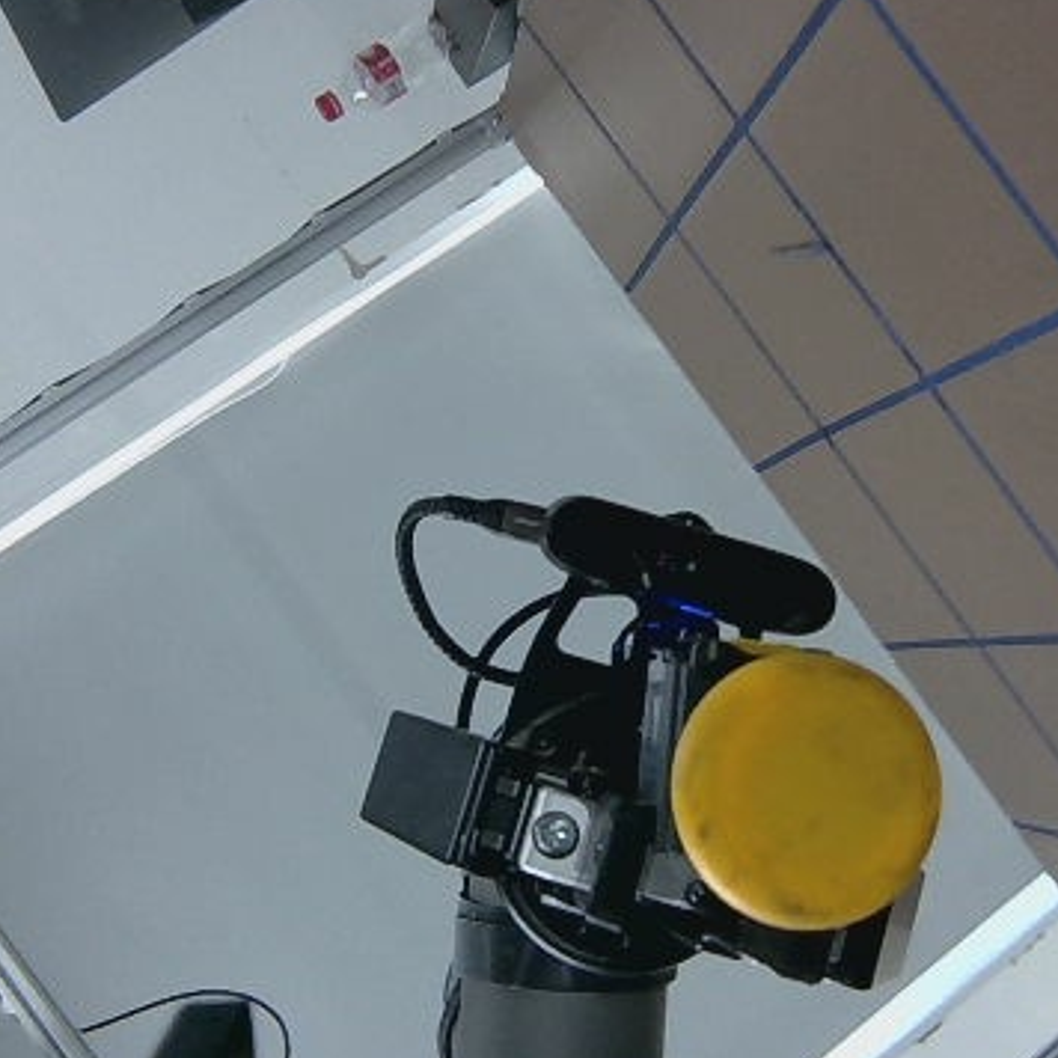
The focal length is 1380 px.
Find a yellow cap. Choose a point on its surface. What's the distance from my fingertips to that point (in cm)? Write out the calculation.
Where the fingertips would meet: at (669, 1023), depth ~ 16.0 cm
Yellow cap: at (803, 756), depth ~ 20.1 cm
Forward = object depth - fingertip depth = 20.1 - 16.0 = 4.1 cm
Right of the fingertips ~ 2.2 cm
Down from the fingertips ~ -2.4 cm
Total distance = sqrt(forward**2 + right**2 + down**2) = sqrt(4.1**2 + 2.2**2 + (-2.4)**2) = 5.2 cm
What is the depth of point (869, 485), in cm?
126.4
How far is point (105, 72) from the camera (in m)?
1.36
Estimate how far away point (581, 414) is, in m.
2.76
